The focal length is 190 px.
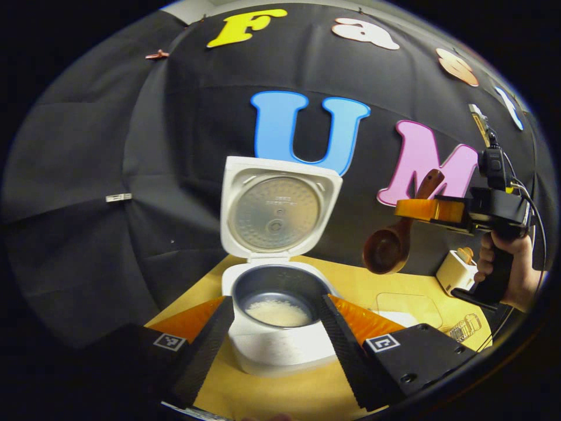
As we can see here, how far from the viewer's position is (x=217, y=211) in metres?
0.679

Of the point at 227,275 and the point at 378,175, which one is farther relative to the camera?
the point at 378,175

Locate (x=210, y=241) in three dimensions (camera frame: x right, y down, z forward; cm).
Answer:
(-30.3, 14.8, 75.5)

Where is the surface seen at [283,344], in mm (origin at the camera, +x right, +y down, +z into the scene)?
(4, 181, 169)

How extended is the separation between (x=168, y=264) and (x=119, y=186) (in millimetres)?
404

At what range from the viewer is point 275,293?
43.1cm

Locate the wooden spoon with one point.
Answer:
(394, 242)

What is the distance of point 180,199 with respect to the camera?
649 mm

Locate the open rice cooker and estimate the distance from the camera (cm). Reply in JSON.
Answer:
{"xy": [279, 348], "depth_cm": 16.3}

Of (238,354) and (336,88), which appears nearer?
(238,354)

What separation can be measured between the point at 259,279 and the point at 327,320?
0.308 m

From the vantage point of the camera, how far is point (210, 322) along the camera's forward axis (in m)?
0.092

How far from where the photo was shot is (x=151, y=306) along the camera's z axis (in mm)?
561

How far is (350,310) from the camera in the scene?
0.355 feet

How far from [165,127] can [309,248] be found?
0.660m

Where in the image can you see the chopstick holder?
[457,272]

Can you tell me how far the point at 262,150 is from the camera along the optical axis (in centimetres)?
51.9

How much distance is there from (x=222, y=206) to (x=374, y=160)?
0.426m

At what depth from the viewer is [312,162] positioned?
0.507 m

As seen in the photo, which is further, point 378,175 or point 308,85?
point 378,175
